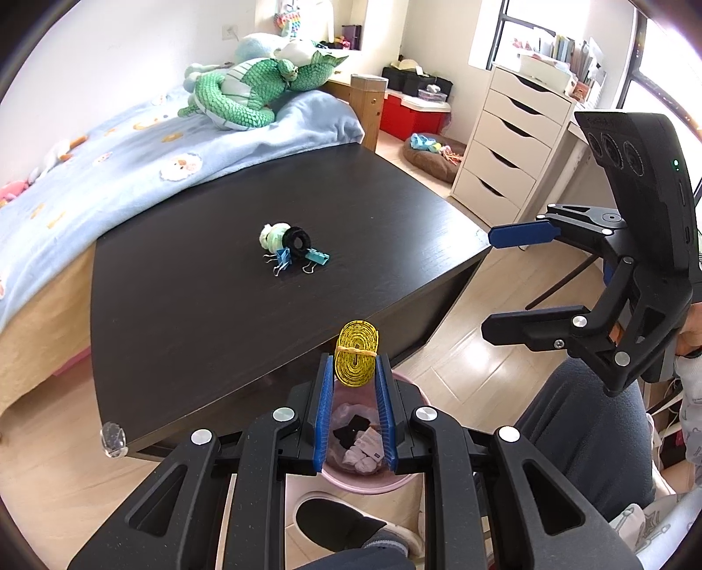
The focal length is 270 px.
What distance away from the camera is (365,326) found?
0.126 m

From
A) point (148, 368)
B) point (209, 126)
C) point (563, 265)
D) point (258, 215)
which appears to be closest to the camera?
point (148, 368)

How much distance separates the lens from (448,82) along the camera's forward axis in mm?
1231

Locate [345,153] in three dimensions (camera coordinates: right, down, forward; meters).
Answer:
(-0.018, -0.301, 0.510)

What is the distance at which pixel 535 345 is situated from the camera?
100mm

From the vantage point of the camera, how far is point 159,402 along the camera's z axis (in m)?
0.199

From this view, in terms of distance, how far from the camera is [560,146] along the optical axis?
24.67 inches

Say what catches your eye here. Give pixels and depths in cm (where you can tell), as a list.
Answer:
- white drawer chest [509, 149]: 79.8 cm
- yellow coiled tape roll [356, 360]: 11.9 cm
- pink trash bin [366, 480]

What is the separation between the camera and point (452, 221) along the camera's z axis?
15.85 inches

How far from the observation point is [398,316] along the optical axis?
399mm

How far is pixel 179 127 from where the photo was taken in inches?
22.83

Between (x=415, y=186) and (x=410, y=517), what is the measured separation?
0.688 metres

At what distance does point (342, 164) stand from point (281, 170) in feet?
0.391

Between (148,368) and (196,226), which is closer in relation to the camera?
(148,368)

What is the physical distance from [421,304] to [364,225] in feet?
0.511

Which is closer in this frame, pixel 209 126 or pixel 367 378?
pixel 367 378

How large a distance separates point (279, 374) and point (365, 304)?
0.118m

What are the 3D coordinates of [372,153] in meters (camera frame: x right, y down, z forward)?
(0.039, -0.309, 0.522)
